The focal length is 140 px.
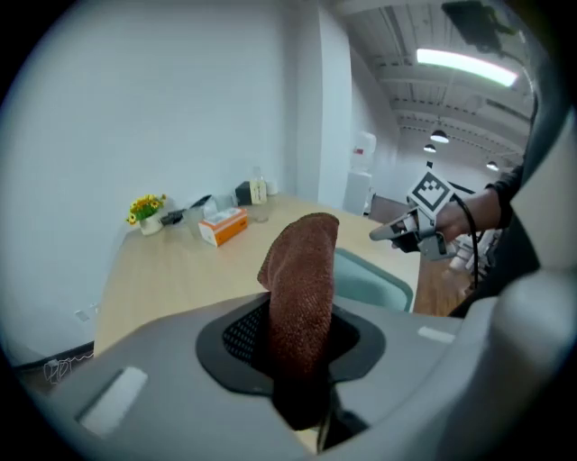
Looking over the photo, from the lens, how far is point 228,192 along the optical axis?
853 millimetres

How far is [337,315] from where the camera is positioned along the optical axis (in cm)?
7.1

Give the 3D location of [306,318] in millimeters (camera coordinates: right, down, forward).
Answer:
(11, 55, 73)

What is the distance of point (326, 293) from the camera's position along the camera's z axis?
0.272 feet

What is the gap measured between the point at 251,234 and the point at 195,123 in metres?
0.71

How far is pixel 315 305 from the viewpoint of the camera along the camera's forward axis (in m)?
0.08

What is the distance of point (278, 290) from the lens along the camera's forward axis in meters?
0.09

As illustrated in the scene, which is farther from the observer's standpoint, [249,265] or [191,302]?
[249,265]

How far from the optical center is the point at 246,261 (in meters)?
0.36

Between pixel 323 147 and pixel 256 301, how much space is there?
3.827 feet

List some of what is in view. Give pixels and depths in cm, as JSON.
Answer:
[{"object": "cloth", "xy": [303, 279], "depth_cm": 8.8}]

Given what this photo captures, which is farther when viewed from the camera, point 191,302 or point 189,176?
point 189,176

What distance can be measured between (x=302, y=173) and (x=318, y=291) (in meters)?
1.23

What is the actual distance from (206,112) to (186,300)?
90.7cm

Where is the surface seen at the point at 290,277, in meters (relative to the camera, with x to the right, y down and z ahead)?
(0.001, 0.035, 0.092)

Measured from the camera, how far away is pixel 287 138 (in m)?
1.01

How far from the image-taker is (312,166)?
1.08 metres

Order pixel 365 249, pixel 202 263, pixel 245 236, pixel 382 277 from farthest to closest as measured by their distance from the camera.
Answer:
pixel 245 236
pixel 365 249
pixel 202 263
pixel 382 277
